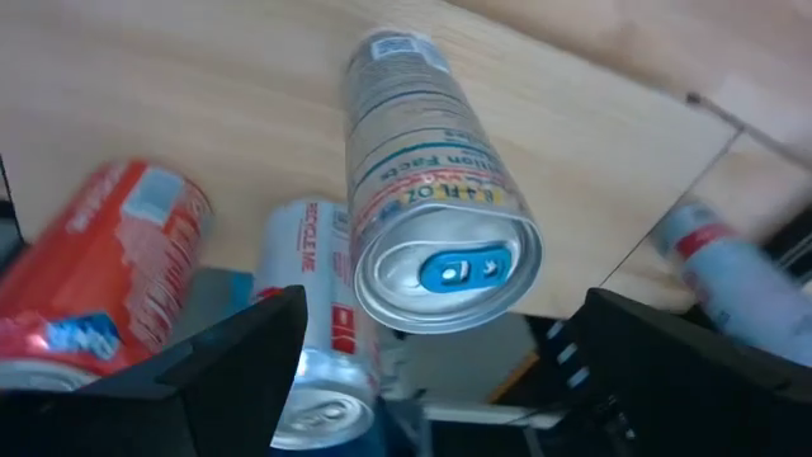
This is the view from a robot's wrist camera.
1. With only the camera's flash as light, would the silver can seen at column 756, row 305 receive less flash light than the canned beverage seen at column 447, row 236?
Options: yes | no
yes
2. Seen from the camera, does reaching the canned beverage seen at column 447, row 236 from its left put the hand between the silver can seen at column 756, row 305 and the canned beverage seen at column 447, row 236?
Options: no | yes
no
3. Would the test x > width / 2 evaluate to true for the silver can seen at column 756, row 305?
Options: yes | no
yes
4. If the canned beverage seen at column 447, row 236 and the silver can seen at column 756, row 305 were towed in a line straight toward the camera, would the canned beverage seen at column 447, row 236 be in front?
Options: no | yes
yes
